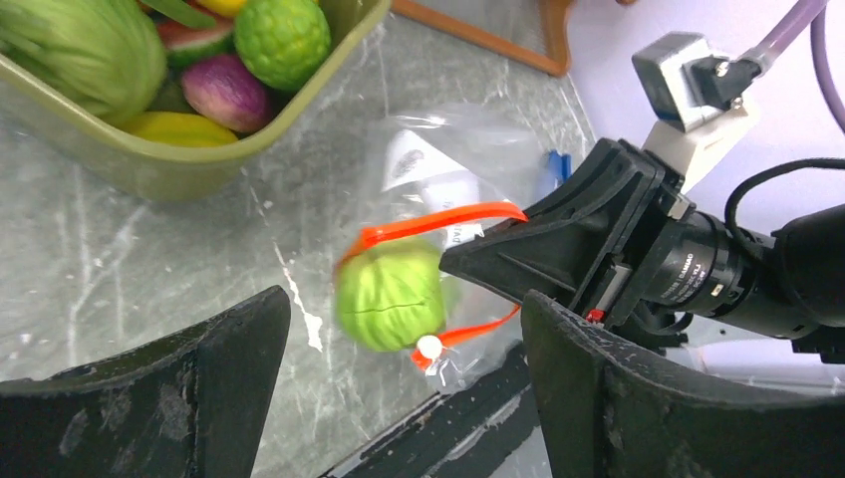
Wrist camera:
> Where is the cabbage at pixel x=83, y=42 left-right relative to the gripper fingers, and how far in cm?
The sideways correction needed to align the end effector with the cabbage at pixel x=83, y=42 is 20.0 cm left.
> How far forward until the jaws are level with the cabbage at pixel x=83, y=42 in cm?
Projected onto the approach axis, the distance from the fingertips to the cabbage at pixel x=83, y=42 comes to 17.3 cm.
